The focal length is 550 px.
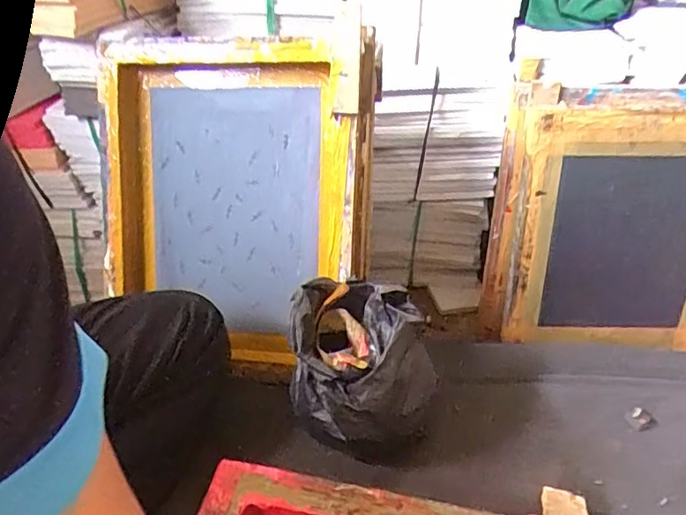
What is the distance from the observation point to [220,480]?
0.59 metres

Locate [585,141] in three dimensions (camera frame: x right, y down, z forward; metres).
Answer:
(0.367, -0.175, 0.832)

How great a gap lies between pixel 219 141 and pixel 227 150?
15 mm

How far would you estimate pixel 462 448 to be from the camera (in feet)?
2.11

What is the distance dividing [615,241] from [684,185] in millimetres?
145

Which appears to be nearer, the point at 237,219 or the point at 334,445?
the point at 334,445

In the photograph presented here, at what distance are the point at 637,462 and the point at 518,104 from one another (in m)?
0.53

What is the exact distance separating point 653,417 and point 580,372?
11.1 centimetres

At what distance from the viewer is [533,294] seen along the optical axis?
3.018 feet

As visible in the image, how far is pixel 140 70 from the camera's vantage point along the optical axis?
714 millimetres

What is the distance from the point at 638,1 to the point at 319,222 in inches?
23.87

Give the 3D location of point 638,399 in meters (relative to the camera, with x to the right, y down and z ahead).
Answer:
(0.384, 0.185, 0.715)

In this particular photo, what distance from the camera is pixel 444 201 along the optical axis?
1057 mm

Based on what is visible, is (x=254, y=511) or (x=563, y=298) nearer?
(x=254, y=511)

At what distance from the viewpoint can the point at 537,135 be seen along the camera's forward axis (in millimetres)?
831

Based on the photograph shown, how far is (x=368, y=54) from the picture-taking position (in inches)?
28.01

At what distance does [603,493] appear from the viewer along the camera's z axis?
612 millimetres

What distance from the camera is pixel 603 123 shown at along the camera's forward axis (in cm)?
81.0

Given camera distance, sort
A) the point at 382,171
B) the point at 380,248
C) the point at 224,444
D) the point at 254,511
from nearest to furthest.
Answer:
the point at 254,511, the point at 224,444, the point at 382,171, the point at 380,248

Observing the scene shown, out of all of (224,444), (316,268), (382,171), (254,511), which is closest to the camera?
(254,511)

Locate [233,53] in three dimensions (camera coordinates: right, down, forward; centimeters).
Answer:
(-13.5, -25.1, 67.5)

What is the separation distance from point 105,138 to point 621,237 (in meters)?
0.83

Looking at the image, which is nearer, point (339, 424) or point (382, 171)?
point (339, 424)
